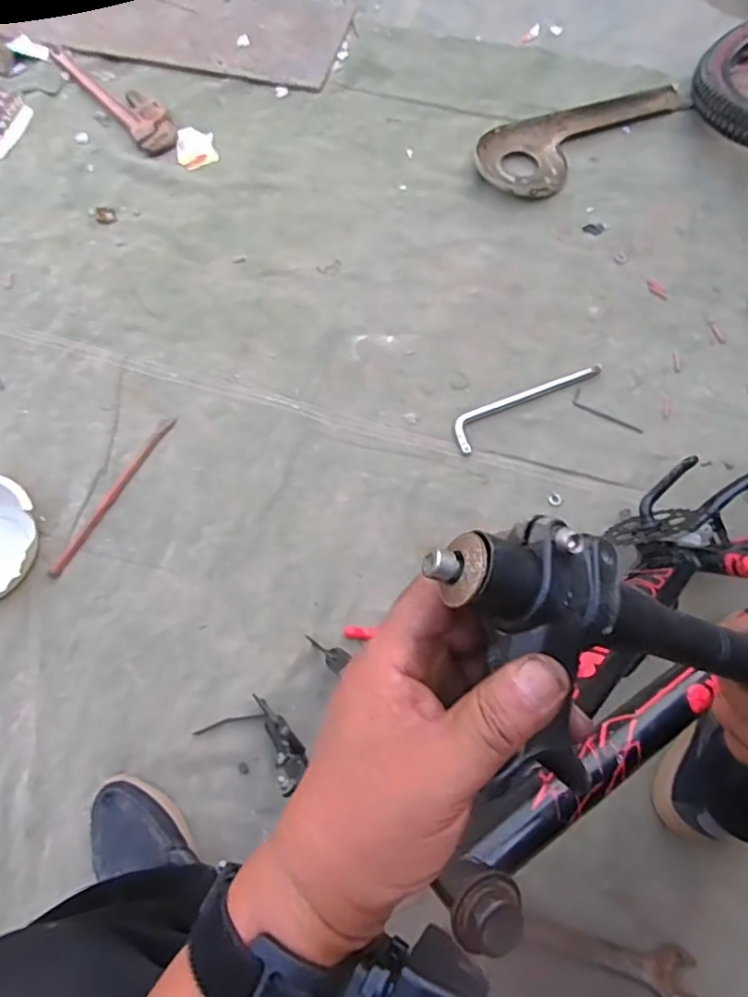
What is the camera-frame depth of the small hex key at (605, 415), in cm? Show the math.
Edges: (575, 390), (641, 434)
Real size parallel to the image plane ~ 11.9 cm
Size in pixels = sqrt((641 - 575)**2 + (434 - 390)**2) = 79 px
Focal length ~ 590 px
Depth = focal length * real size / size in pixels = 590 * 11.9 / 79 = 88.9 cm
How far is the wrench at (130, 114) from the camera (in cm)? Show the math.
Edges: (52, 47), (158, 156)
Real size parallel to the image plane ~ 29.6 cm
Size in pixels = sqrt((158 - 52)**2 + (156 - 47)**2) = 152 px
Depth = focal length * real size / size in pixels = 590 * 29.6 / 152 = 114.9 cm
